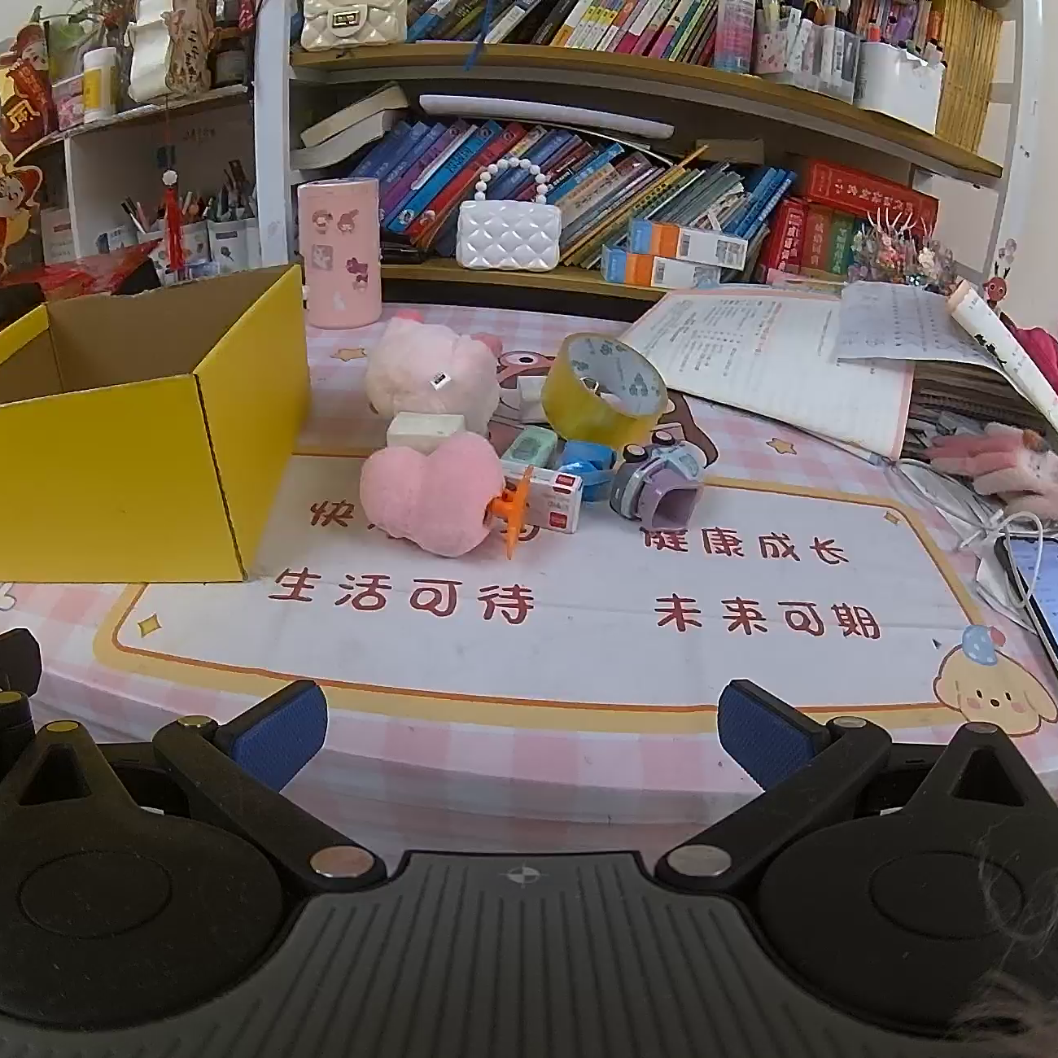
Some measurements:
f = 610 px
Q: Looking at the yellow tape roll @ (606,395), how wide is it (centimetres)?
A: Something like 8.0 centimetres.
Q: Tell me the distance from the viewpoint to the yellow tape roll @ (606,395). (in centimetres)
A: Roughly 39.3 centimetres from the viewpoint.
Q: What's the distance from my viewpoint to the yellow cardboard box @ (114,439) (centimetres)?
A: Approximately 23.3 centimetres.
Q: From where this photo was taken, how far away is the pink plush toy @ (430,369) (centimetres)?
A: It's roughly 33.4 centimetres from the lens.
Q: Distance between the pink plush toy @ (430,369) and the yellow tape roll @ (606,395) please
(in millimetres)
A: Roughly 124 millimetres in a straight line.
